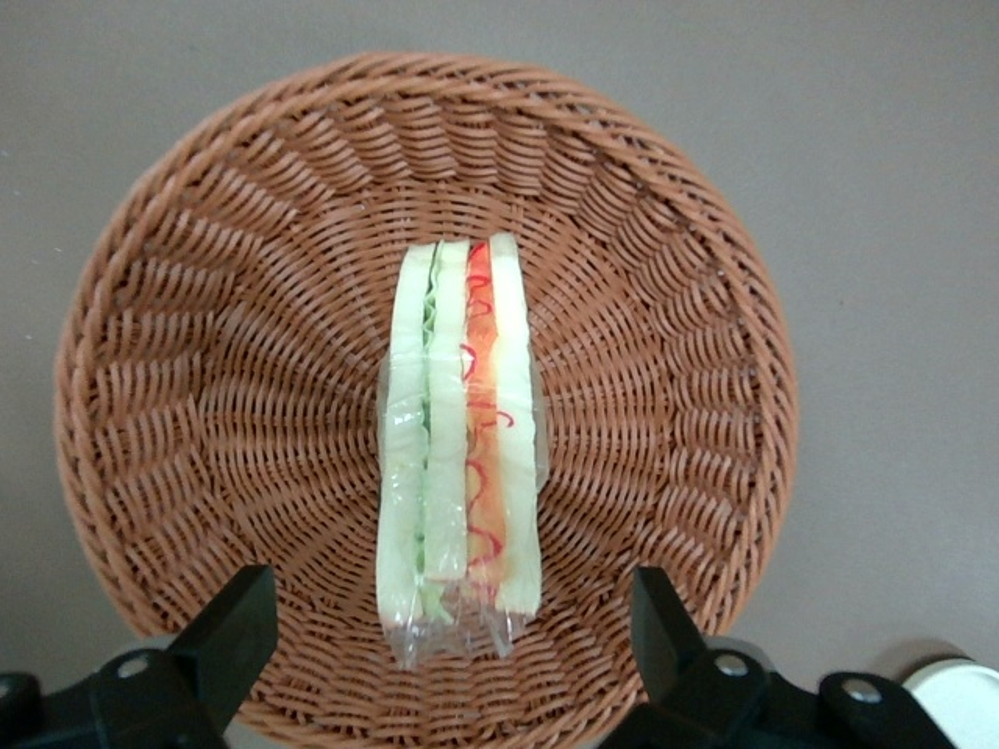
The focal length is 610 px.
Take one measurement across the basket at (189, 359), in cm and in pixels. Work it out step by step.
Actual size ≈ 29.0 cm
Edges: (55, 401), (796, 401)
Size in the image = 796 - 55 = 741 px
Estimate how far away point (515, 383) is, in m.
0.193
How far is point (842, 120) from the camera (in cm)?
28.0
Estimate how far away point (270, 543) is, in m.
0.286
